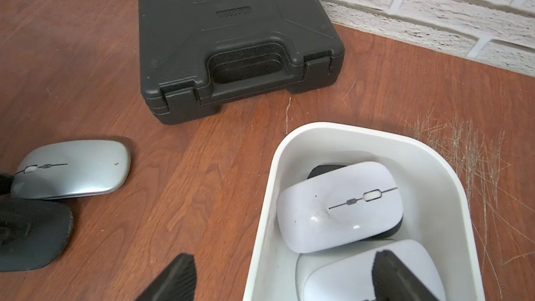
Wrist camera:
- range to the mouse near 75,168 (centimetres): 27.6
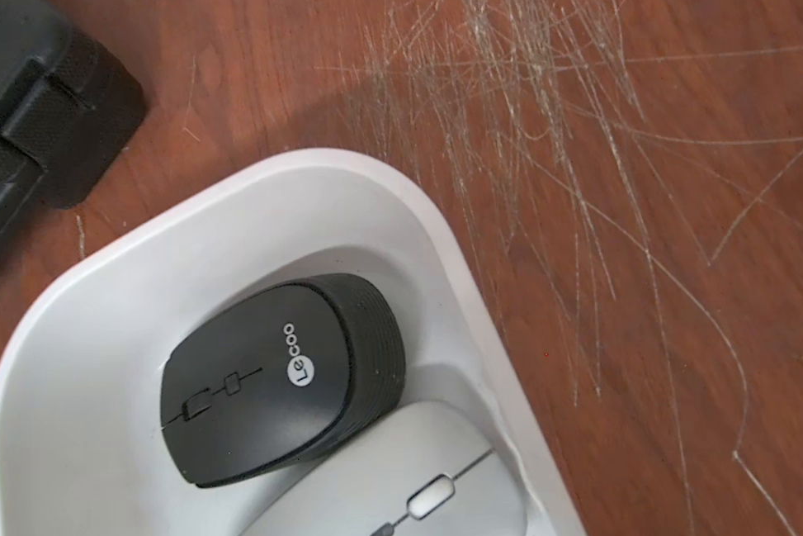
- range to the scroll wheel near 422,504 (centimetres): 17.1
